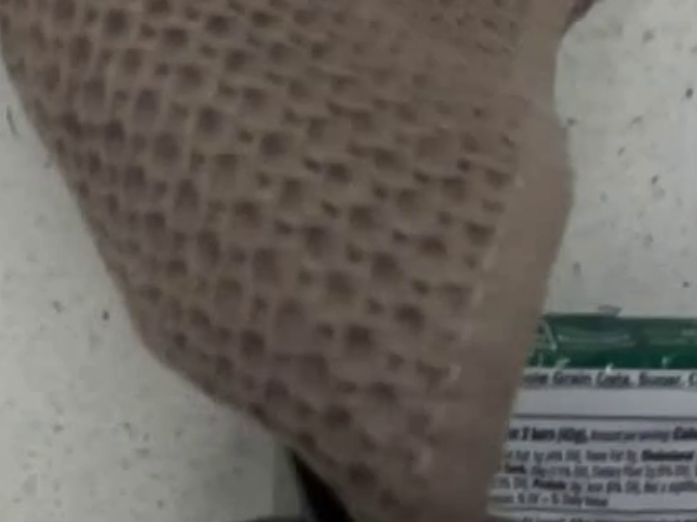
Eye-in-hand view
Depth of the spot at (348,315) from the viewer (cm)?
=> Its depth is about 13.8cm.
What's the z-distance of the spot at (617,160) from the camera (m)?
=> About 0.245m.
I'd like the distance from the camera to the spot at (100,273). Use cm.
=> It's 23.1cm away.
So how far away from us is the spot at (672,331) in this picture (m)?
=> The camera is 0.242m from the spot at (672,331).
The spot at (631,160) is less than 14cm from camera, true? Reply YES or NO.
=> NO.
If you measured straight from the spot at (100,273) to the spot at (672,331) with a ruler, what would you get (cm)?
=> Just about 10.8cm.
